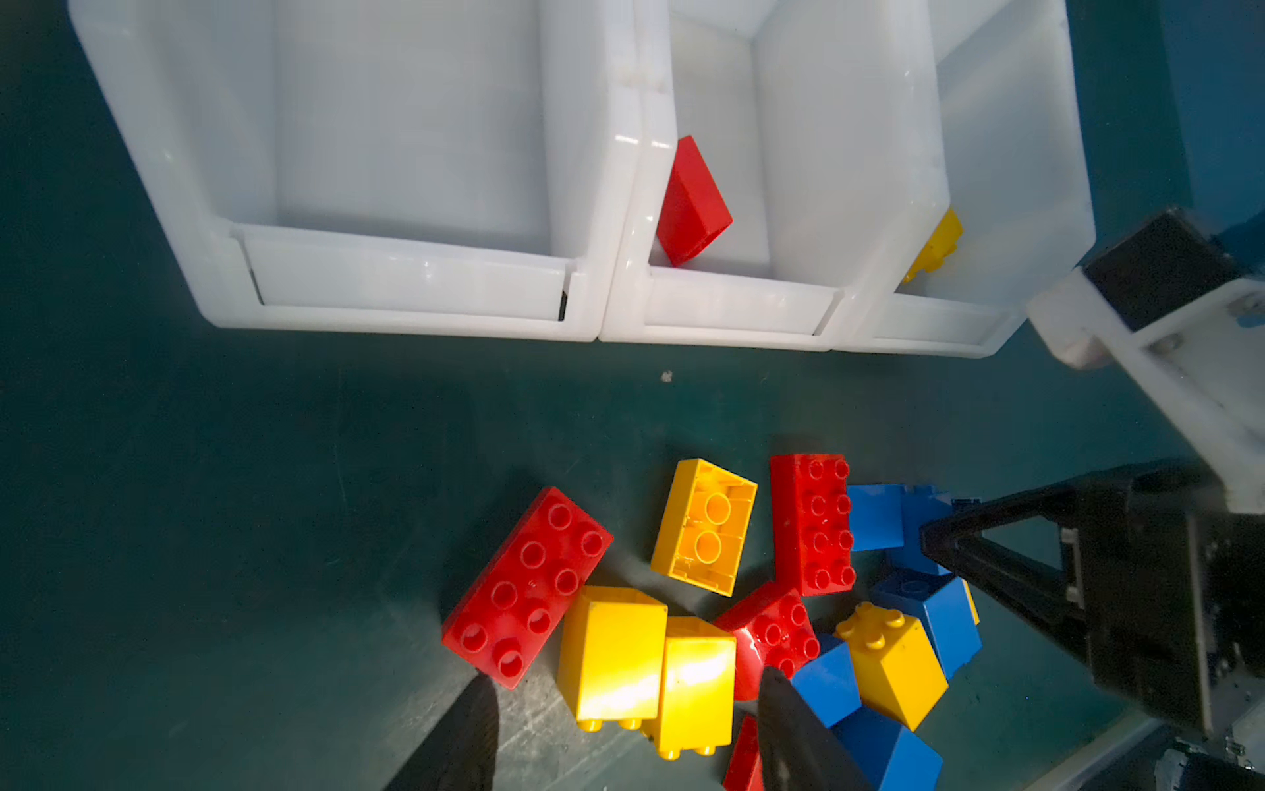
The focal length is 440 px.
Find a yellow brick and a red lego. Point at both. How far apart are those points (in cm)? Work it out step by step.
Yellow brick: pixel (705, 523), depth ≈ 19.0 cm
Red lego: pixel (503, 621), depth ≈ 15.9 cm
Offset across the image ≈ 8.2 cm
Depth offset = 19.0 − 15.9 = 3.1 cm
Distance = √(offset across the image² + depth offset²) = √(8.2² + 3.1²) = 8.8 cm
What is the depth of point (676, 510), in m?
0.193
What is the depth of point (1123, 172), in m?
0.391
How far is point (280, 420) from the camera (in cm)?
15.5
